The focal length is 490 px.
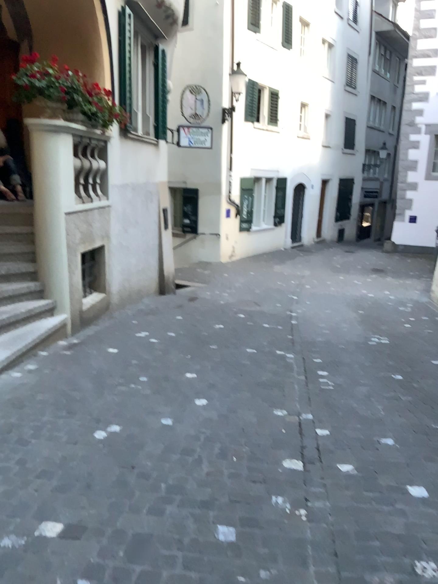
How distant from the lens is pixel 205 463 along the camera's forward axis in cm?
274

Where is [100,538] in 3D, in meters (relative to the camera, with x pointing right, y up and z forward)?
(-0.48, -1.04, 2.00)

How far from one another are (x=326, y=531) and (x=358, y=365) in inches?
114

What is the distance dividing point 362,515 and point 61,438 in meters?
1.72

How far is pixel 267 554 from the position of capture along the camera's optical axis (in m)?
1.99

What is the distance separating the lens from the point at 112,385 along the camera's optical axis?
3.88 m

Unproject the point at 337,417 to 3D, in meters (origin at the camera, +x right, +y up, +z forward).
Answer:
(0.87, -0.96, 3.56)

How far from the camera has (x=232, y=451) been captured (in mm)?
2914

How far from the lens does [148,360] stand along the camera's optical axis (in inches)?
183

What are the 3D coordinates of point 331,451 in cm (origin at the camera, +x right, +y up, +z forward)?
(69, -102, 299)

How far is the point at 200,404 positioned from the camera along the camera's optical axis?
3.65 meters

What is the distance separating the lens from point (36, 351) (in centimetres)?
465

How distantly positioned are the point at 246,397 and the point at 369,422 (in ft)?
3.12

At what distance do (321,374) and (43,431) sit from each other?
8.58ft

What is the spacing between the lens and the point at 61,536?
2.00 m

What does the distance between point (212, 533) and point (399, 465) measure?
1.30 m

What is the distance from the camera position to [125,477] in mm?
2508
